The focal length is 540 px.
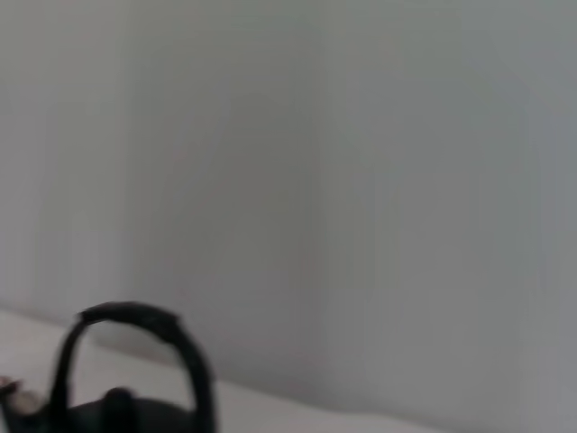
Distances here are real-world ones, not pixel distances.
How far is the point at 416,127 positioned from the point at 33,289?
61.8cm

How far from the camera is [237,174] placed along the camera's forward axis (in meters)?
0.62

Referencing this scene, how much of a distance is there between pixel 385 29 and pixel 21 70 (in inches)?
21.40

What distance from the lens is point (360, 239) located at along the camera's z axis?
0.56 m

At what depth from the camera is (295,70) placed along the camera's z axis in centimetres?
57.3

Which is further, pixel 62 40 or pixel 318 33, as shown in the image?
pixel 62 40

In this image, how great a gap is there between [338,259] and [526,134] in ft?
0.71

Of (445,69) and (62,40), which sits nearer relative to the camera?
(445,69)

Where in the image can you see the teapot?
[109, 410]

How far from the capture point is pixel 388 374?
21.90 inches

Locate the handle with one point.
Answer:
[135, 313]

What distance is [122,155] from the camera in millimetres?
707

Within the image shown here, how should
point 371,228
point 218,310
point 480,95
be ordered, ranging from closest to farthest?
point 480,95 → point 371,228 → point 218,310

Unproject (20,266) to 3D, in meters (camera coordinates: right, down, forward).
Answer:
(-0.413, 0.073, 0.829)

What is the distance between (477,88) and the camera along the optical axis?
1.564 feet

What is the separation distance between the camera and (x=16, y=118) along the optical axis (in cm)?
79.6

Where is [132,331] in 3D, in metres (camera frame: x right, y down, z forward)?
(-0.213, 0.149, 0.722)

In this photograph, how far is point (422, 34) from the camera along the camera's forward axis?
0.49 metres

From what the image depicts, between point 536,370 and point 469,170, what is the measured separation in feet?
0.61
